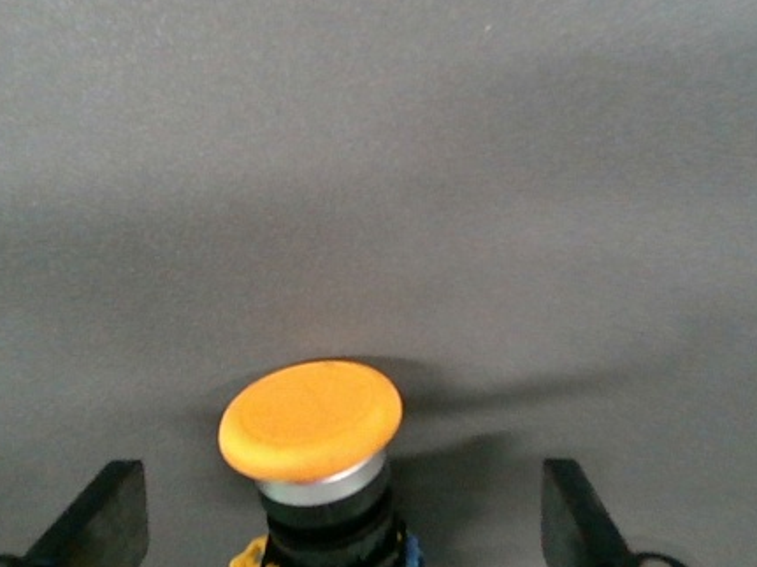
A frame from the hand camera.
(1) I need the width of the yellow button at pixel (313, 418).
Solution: about 1.6 inches
